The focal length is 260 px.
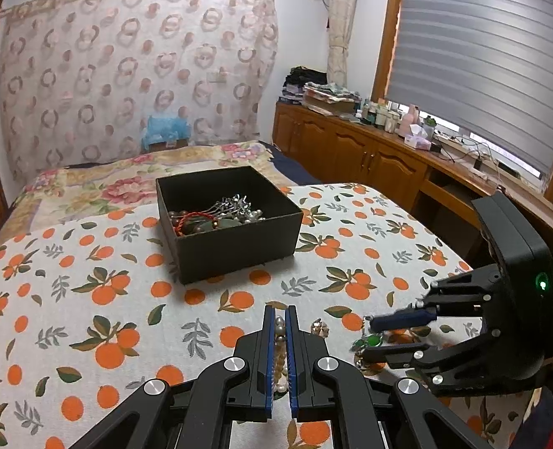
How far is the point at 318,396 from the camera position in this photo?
0.212 ft

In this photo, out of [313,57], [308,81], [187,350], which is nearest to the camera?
[187,350]

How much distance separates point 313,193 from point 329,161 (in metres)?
1.451

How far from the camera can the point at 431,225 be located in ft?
5.030

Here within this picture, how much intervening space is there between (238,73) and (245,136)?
0.570 m

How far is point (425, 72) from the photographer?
1390 mm

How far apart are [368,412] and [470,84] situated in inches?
75.27

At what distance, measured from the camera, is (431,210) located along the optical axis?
1409 millimetres

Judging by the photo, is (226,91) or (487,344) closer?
(487,344)

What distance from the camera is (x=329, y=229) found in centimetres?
34.3

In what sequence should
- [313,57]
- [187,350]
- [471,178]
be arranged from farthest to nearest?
[313,57]
[471,178]
[187,350]

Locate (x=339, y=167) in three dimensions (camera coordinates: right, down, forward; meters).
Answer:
(0.429, -0.397, 1.698)

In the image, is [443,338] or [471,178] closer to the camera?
[443,338]

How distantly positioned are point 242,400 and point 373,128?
1837 mm

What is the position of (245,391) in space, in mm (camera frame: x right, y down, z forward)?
(-10, 52, 67)

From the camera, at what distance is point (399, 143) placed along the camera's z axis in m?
1.295

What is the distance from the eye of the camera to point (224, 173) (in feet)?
1.068

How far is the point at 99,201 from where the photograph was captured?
2.817 ft

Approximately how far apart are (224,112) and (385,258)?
6.672 ft

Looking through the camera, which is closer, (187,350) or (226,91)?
(187,350)

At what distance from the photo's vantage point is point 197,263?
0.220m

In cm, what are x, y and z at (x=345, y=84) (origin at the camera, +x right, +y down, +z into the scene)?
(58.4, -122.5, 193.6)

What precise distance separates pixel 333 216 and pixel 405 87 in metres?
1.826
